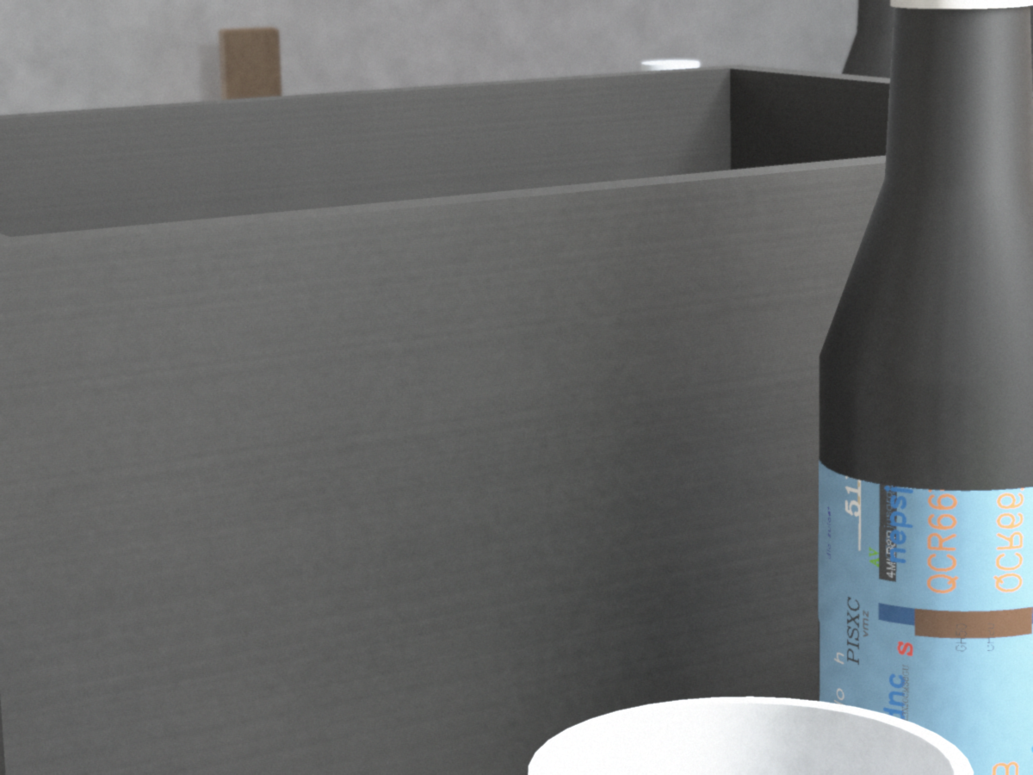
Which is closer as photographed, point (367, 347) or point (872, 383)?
point (872, 383)

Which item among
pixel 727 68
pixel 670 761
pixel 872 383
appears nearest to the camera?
pixel 670 761

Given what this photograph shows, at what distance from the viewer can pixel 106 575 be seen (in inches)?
21.17

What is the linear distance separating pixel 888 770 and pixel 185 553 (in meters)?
0.174

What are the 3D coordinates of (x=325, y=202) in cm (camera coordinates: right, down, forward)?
(-6.7, -6.5, 86.7)

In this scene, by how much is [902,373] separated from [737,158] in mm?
437

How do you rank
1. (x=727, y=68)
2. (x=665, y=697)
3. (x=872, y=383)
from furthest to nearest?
(x=727, y=68)
(x=665, y=697)
(x=872, y=383)

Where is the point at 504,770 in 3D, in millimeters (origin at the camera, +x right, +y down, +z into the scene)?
(-3, 93, 598)

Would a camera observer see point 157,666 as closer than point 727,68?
Yes

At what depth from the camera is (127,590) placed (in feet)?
1.774

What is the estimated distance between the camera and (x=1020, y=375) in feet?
1.682

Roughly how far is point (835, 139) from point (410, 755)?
379mm

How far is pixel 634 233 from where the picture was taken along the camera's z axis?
591 millimetres

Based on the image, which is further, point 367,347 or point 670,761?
point 367,347

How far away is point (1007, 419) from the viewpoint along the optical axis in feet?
1.684

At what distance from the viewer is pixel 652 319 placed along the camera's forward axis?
59.8cm

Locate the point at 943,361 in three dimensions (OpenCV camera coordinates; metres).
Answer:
(0.089, -0.005, 0.513)

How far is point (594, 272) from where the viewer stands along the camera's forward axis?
0.587 m

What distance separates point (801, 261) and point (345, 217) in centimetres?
12.7

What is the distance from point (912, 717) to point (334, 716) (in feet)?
0.440

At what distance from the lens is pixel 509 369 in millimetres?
580

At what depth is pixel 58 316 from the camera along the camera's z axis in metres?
0.523

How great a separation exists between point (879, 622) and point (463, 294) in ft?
0.401
